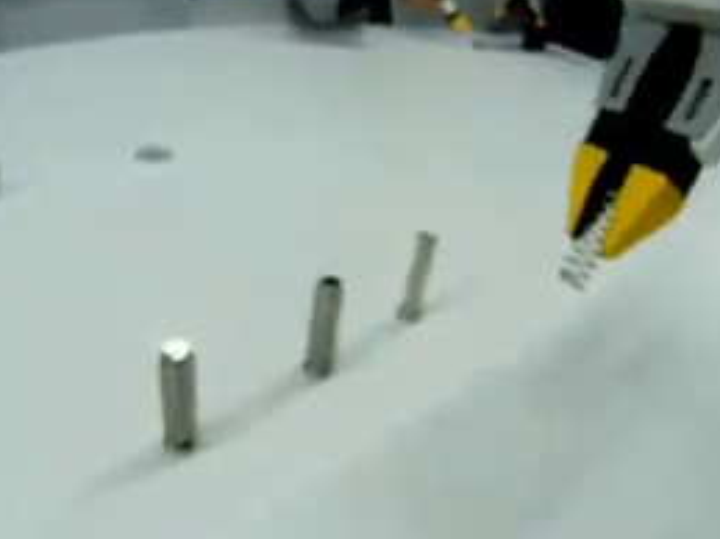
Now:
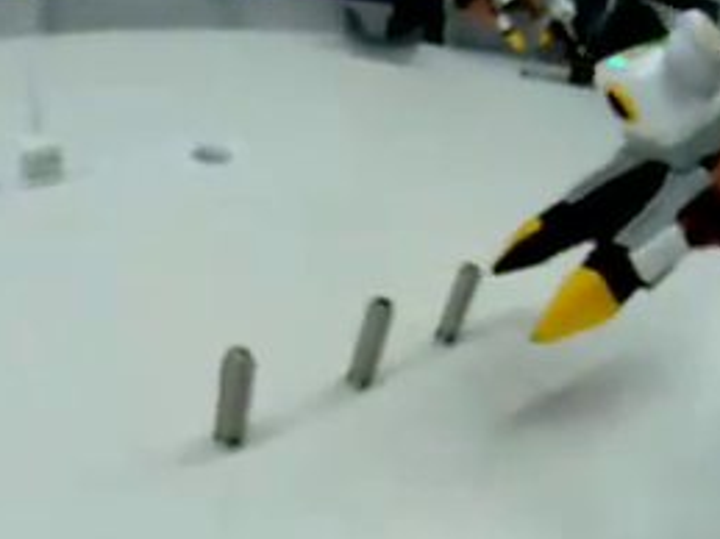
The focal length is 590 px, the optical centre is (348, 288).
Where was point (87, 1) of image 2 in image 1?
[29, 18]
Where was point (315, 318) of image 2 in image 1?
[265, 309]
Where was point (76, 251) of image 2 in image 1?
[17, 266]
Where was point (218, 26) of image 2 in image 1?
[161, 29]
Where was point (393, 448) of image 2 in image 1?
[355, 438]
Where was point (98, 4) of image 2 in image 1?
[37, 18]
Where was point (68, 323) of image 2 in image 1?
[10, 341]
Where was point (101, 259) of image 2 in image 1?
[42, 272]
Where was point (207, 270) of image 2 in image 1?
[150, 272]
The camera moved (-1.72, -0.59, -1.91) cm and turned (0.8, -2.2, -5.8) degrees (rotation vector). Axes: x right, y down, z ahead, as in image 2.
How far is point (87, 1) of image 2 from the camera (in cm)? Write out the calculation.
Same point in image 1: (29, 18)
Lens distortion: too large to triangulate
Depth ≈ 88.3 cm
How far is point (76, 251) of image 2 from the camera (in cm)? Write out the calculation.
Same point in image 1: (17, 266)
Lens distortion: too large to triangulate
Depth ≈ 37.6 cm
